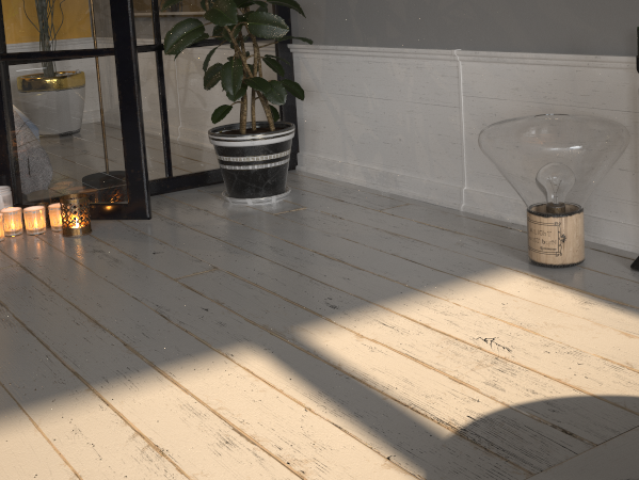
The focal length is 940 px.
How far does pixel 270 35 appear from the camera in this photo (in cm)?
352

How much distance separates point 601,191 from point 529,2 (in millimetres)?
660

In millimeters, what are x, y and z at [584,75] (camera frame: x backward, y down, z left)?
(-2916, -514, -832)

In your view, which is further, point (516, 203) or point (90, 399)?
point (516, 203)

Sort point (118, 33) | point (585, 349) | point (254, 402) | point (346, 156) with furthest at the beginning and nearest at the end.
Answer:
point (346, 156), point (118, 33), point (585, 349), point (254, 402)

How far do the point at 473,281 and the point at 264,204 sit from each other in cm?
130

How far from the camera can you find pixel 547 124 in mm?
2643

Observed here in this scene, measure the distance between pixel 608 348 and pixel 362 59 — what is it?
79.5 inches

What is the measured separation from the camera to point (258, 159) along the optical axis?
375 centimetres

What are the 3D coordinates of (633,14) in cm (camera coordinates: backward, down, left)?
(-271, -66, -92)

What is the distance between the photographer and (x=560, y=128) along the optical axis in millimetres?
2600

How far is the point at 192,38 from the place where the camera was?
349 centimetres

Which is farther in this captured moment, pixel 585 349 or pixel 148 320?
pixel 148 320

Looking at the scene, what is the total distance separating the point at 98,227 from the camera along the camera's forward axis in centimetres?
362

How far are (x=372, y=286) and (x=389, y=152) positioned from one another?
1.24 m

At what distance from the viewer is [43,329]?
2.58 m

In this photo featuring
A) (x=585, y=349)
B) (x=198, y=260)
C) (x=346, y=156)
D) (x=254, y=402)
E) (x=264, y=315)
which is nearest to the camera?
(x=254, y=402)

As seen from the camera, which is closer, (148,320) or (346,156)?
(148,320)

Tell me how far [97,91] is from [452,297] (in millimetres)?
1695

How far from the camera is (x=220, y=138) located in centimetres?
374

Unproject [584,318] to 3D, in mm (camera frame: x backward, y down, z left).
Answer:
(-2399, 193, -661)

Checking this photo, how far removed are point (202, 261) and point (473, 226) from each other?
940 mm

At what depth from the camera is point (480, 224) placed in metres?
3.31
